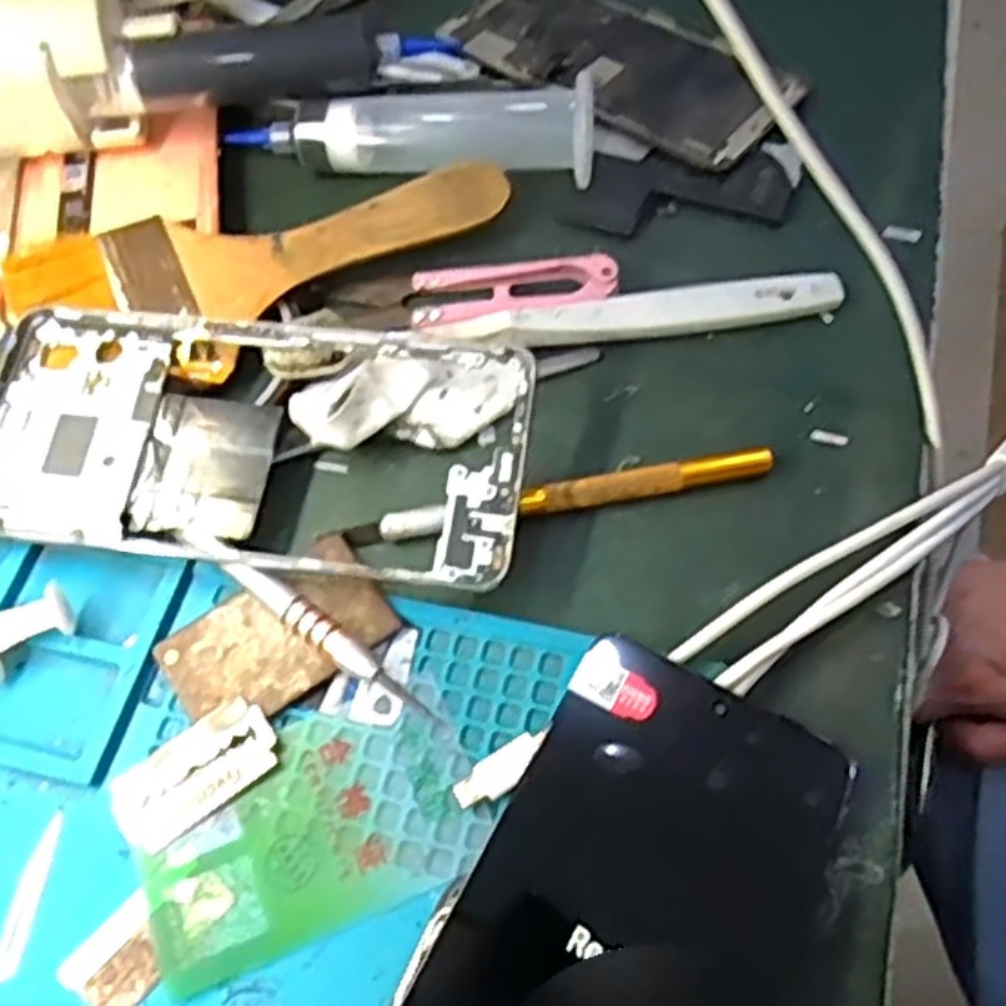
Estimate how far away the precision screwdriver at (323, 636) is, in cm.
26.7
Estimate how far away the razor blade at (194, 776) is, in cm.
25.2
